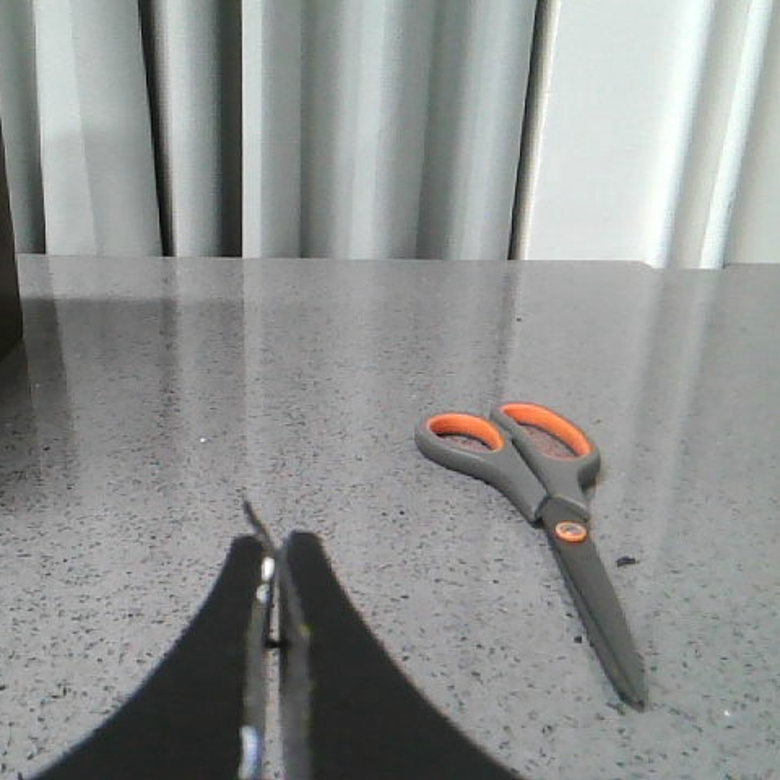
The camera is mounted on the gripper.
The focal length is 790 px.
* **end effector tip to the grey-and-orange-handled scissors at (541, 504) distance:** 22.5cm
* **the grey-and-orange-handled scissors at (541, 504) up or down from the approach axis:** down
